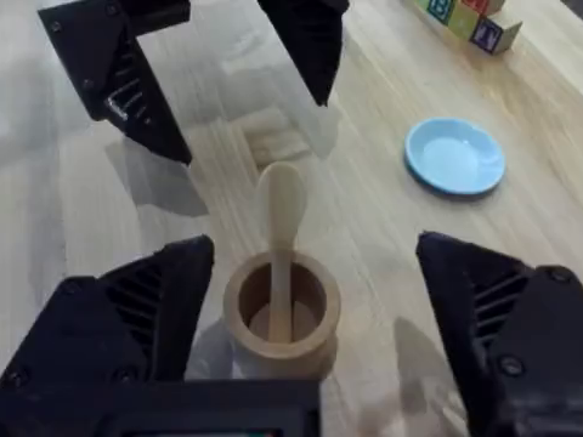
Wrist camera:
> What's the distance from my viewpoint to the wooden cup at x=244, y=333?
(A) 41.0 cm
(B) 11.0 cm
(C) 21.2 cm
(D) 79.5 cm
(C) 21.2 cm
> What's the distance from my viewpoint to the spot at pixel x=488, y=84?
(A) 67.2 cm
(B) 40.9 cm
(B) 40.9 cm
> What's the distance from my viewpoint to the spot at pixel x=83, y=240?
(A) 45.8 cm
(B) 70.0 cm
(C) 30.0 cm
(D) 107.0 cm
(C) 30.0 cm
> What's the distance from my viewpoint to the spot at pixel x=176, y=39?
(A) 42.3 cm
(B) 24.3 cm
(A) 42.3 cm
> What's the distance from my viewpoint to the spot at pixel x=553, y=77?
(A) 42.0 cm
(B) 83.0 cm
(A) 42.0 cm
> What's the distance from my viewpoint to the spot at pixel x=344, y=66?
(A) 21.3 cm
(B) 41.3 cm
(B) 41.3 cm
